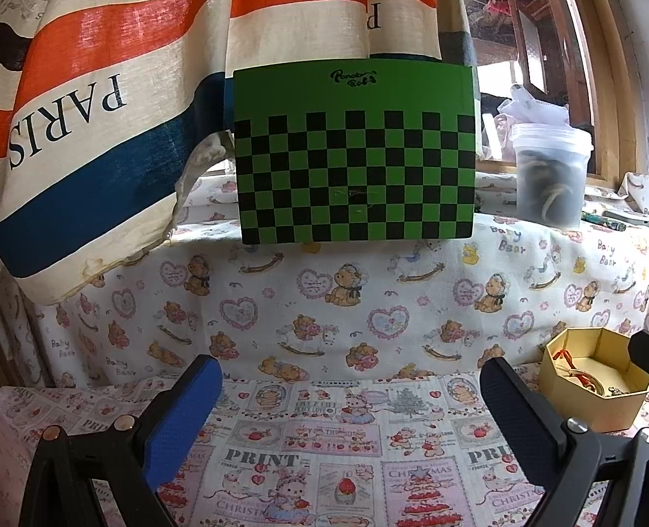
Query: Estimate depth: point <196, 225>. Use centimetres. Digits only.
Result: 30.9
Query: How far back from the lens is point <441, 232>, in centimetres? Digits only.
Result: 21.1
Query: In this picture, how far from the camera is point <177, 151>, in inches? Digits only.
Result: 9.5
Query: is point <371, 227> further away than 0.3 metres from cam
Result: nope
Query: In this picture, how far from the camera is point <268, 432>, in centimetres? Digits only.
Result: 21.1
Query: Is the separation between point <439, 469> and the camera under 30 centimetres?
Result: yep
